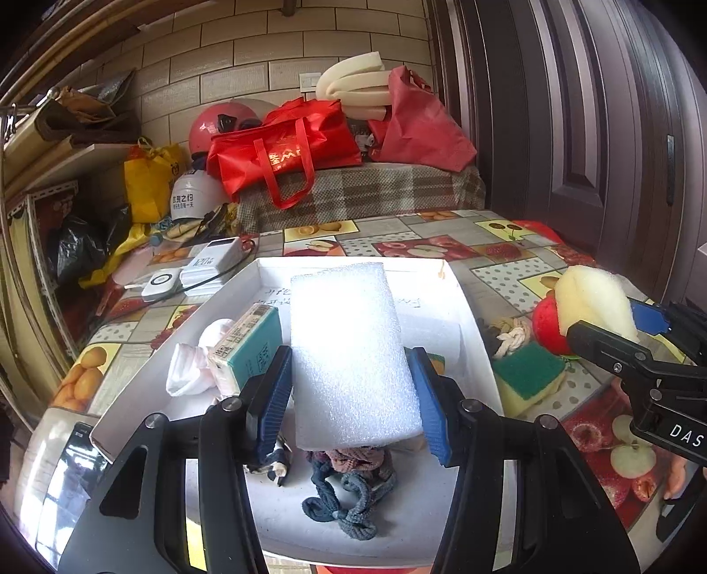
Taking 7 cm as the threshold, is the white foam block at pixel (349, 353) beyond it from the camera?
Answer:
yes
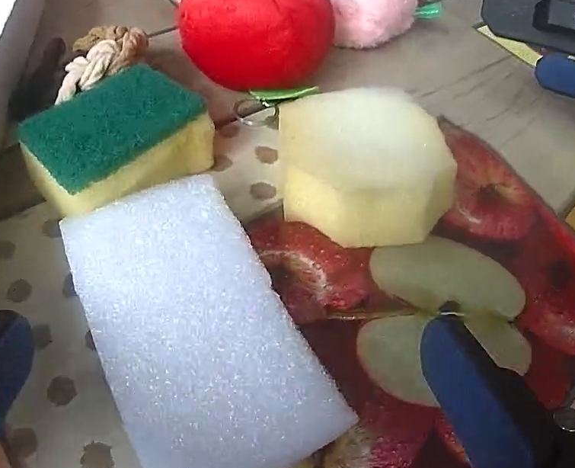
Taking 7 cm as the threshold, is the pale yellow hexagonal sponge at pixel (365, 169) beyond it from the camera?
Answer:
yes
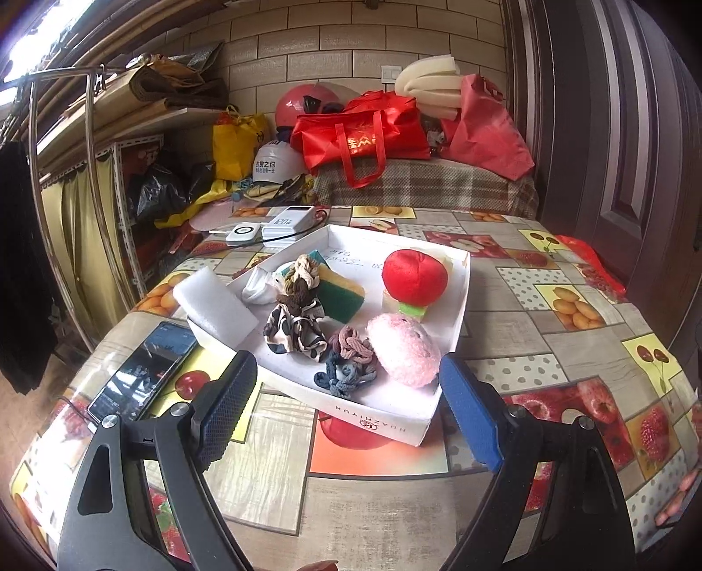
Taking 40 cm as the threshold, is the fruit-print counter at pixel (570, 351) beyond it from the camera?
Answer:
no
